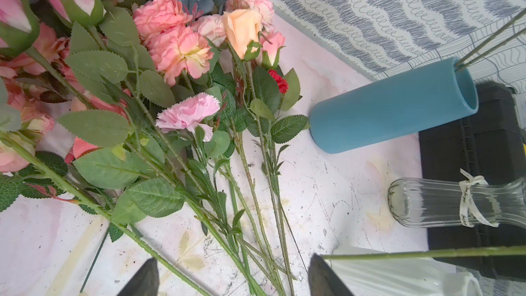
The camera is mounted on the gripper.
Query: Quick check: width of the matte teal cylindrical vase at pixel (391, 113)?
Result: 8.2 centimetres
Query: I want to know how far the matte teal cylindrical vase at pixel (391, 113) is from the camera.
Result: 32.5 centimetres
